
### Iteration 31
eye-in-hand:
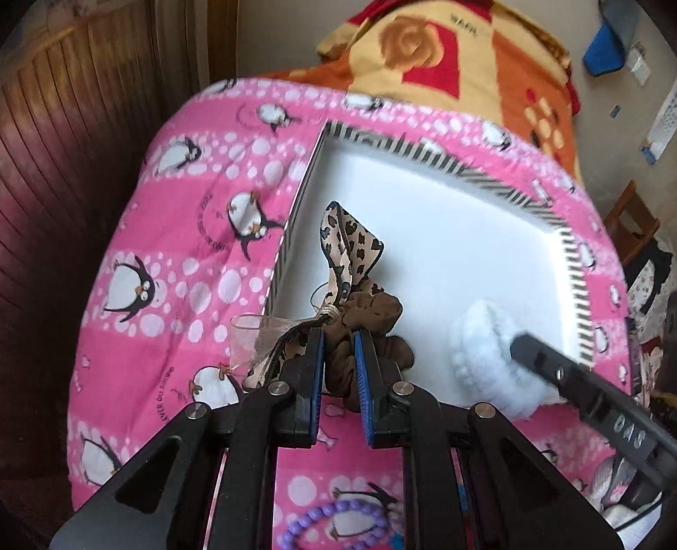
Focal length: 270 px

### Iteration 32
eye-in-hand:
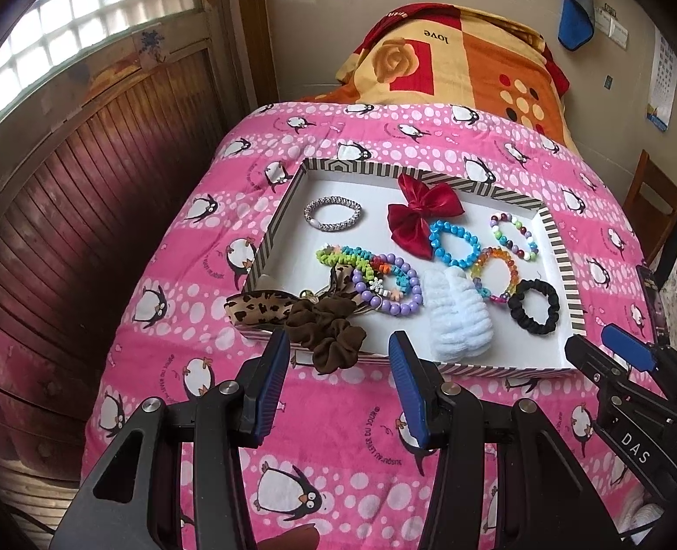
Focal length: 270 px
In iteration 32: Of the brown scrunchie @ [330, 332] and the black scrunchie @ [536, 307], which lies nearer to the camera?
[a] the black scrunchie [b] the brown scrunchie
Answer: b
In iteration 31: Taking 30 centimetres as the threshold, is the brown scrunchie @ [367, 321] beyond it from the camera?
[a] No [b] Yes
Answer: a

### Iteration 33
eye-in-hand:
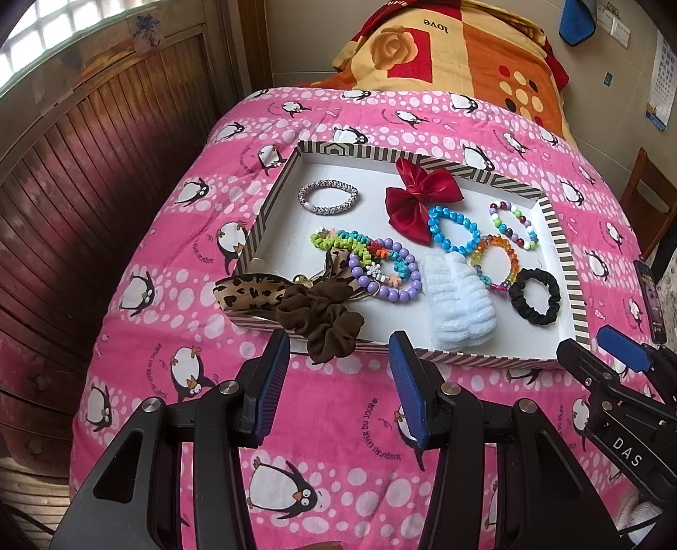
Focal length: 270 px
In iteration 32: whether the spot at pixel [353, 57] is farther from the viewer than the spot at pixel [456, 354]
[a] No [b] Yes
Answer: b
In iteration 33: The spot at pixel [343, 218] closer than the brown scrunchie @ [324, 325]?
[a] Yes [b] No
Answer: b
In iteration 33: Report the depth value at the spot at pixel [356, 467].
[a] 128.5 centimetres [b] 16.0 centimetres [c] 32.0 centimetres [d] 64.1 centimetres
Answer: b
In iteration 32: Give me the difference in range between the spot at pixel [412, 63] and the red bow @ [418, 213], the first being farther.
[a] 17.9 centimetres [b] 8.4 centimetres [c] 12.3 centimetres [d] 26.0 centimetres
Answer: c
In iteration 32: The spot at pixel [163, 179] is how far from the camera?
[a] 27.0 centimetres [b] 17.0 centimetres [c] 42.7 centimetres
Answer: c
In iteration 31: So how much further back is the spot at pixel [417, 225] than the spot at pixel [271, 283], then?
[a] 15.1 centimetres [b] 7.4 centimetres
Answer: b
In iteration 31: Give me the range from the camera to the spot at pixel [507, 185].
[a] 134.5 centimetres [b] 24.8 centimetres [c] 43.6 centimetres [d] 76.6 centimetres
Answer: b
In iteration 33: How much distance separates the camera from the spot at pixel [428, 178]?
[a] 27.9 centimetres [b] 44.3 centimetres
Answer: a
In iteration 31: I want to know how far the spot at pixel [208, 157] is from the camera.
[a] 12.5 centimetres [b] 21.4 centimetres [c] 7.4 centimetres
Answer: b
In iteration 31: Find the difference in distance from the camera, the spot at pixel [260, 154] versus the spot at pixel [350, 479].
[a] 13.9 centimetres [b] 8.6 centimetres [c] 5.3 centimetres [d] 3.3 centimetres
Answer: b
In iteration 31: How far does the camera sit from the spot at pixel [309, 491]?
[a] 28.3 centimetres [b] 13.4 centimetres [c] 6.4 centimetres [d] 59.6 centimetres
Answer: b
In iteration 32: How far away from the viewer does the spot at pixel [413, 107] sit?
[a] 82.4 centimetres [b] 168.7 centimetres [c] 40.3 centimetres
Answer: c
